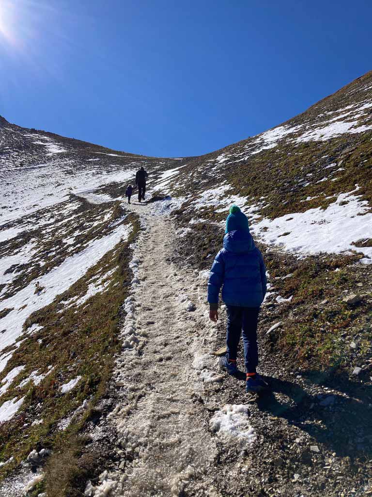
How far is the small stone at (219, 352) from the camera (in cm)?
659.6
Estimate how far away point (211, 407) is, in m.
5.17
